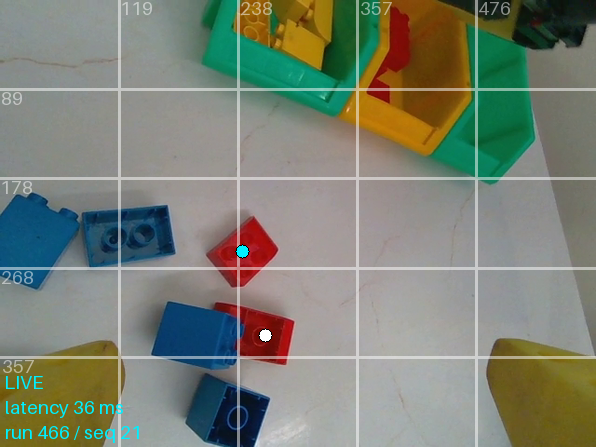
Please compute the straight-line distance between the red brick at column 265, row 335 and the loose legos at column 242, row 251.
60 millimeters.
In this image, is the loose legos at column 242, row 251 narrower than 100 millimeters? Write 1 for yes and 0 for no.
1
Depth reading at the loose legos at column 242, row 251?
257 millimeters.
